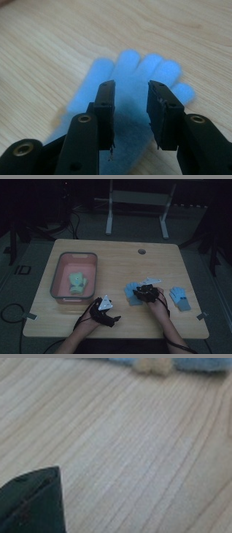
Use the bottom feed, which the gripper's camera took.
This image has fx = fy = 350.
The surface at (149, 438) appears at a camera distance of 14.4 cm.
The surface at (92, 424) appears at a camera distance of 15.3 cm.
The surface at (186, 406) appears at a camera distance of 15.3 cm.
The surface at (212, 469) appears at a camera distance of 13.0 cm.
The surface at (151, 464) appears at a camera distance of 13.5 cm.
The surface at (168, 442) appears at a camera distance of 14.2 cm.
